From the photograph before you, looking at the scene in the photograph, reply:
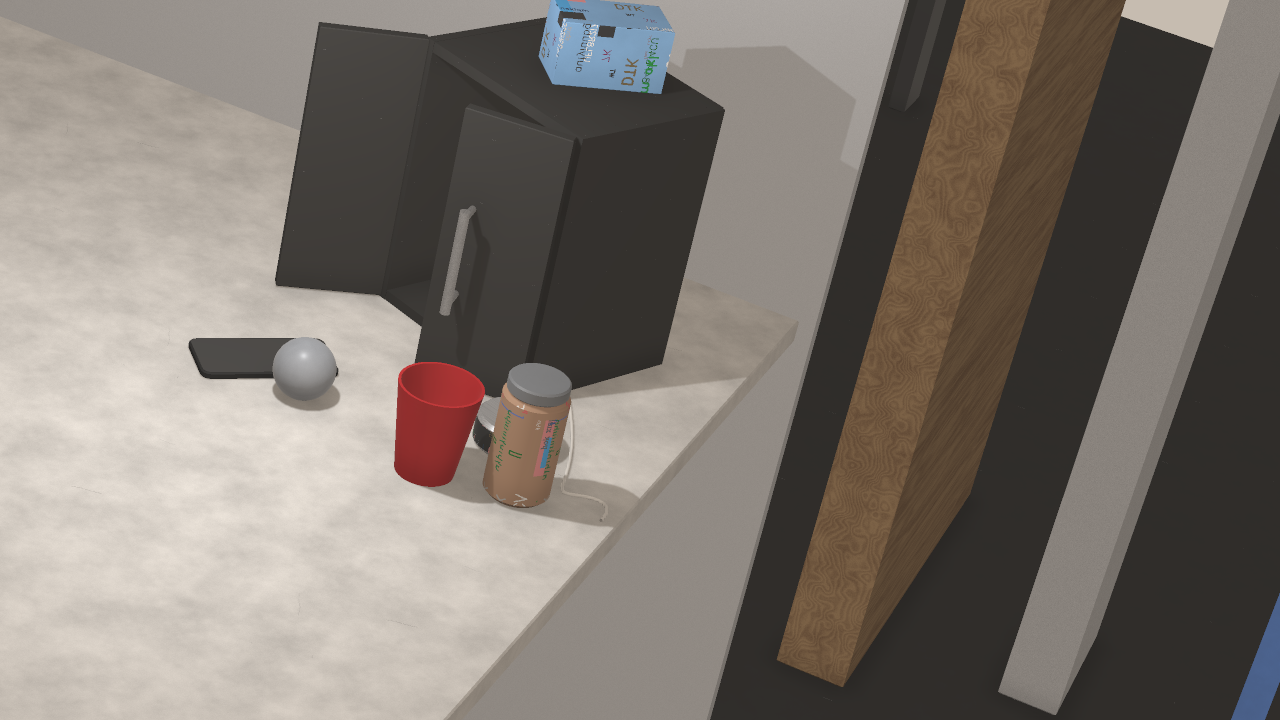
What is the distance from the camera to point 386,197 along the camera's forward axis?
125.48 inches

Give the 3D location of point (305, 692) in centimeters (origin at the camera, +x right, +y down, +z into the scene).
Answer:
(-30.0, 29.9, 258.2)

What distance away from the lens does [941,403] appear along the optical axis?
170.20 inches

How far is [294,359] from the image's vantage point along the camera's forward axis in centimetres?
297.9

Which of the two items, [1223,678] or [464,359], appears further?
[1223,678]

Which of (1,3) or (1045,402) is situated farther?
(1045,402)

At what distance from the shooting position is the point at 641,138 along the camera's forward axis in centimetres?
302.5

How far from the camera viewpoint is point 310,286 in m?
3.227

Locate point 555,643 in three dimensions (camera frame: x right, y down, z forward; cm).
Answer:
(-11.2, 37.4, 379.8)

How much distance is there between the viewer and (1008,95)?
13.028ft

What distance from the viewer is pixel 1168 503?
5182 millimetres

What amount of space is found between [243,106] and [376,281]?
523 millimetres

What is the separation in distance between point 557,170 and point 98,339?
0.522 metres

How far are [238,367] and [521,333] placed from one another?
301 millimetres

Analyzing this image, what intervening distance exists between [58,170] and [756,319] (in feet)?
2.740

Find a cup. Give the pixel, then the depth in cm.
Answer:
[434,420], 287.4 cm

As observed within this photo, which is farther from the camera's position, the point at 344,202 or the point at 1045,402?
the point at 1045,402

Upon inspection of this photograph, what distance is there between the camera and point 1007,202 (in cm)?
420.4
